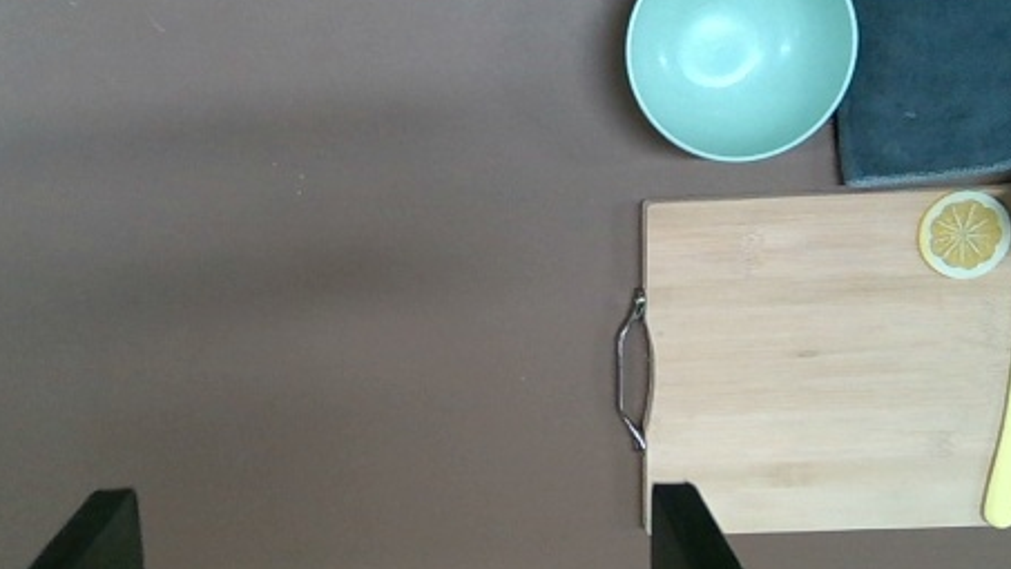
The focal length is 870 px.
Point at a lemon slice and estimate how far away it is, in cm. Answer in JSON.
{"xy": [965, 235], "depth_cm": 55.2}
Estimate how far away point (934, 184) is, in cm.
55.8
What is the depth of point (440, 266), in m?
0.576
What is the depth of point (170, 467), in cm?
60.7
